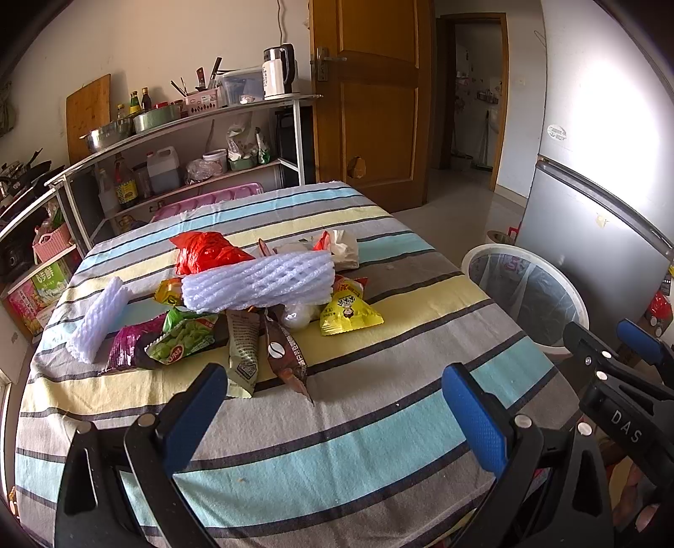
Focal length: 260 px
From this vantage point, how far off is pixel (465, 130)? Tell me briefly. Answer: Looking through the camera, pixel (465, 130) is about 99.2 inches away.
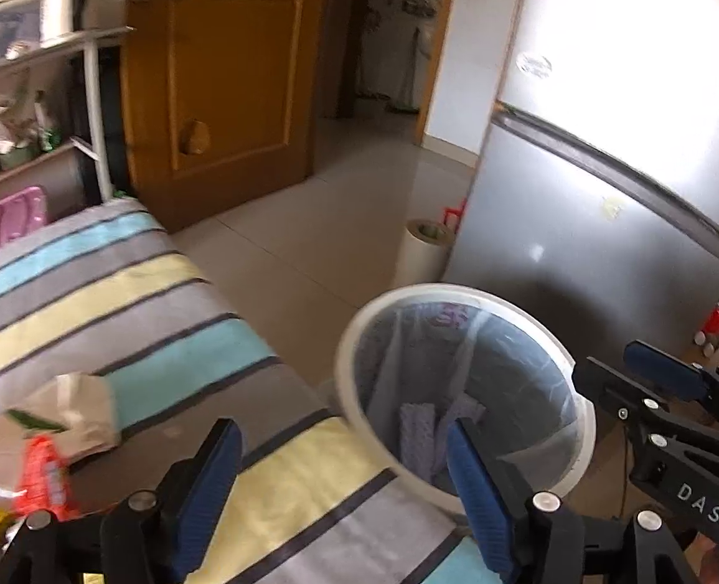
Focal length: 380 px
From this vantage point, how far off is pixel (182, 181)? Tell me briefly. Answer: Looking through the camera, pixel (182, 181) is about 45.5 inches away.
